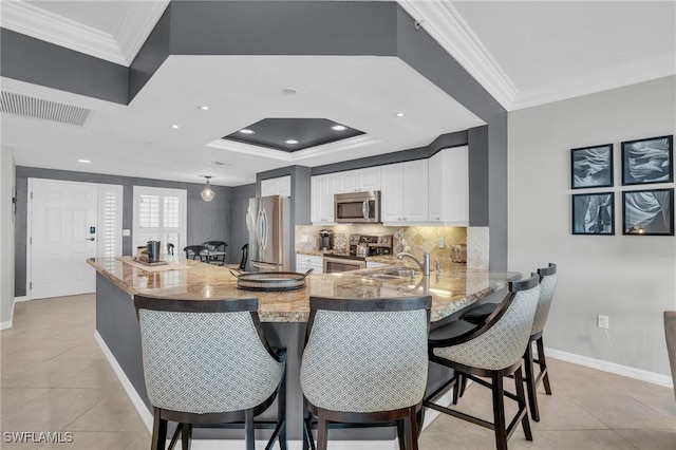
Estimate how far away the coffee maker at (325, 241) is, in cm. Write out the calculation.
Edge pixels: (326, 228), (326, 251)
Real size ~ 38.6 cm
Apparent size = 251 - 228 = 23 px
Focal length ~ 330 px
Depth = focal length * real size / apparent size = 330 * 38.6 / 23 = 553.8 cm
